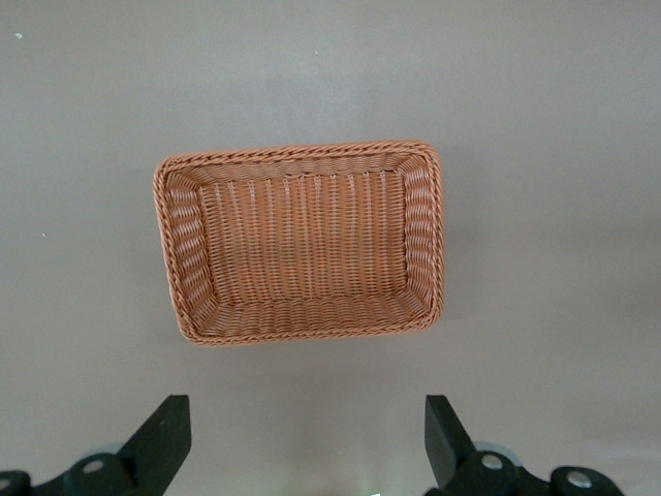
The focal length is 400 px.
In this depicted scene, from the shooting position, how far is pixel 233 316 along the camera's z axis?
548mm

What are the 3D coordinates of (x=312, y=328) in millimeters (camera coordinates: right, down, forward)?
(-28, 98, 521)

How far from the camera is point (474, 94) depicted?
517 millimetres

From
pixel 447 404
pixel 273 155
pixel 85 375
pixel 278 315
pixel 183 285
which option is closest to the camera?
pixel 447 404

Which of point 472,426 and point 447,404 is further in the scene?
point 472,426

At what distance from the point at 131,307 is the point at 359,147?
0.385 m

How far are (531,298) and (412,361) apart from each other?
0.647 ft

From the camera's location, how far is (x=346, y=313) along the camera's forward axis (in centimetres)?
54.1

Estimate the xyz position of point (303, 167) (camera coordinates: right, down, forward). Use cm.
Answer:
(-3.8, -10.6, 50.2)

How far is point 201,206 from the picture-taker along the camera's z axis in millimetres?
529

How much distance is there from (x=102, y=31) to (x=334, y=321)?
45.9 centimetres

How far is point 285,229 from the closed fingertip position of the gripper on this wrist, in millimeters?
394

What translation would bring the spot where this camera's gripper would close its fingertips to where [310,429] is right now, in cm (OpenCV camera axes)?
(-2.6, 21.1, 45.3)

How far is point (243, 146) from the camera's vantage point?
1.706ft

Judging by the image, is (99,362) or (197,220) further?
(99,362)

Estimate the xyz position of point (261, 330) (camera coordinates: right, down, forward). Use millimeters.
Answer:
(-94, 101, 523)

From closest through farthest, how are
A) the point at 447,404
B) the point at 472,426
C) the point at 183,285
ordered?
the point at 447,404
the point at 183,285
the point at 472,426

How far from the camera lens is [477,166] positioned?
0.538 metres

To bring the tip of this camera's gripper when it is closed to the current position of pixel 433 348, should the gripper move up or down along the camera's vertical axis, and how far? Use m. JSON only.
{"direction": "down", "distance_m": 0.081}

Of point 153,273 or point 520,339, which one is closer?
point 153,273

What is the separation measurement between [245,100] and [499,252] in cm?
40.2

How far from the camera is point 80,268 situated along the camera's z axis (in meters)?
0.546

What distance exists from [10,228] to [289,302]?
38.4 centimetres

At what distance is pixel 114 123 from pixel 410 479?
68.4cm

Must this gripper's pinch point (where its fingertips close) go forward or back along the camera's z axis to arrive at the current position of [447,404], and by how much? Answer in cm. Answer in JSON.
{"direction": "back", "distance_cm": 2.5}

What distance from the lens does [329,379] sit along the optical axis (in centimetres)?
60.0

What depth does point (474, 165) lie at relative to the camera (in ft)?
1.764
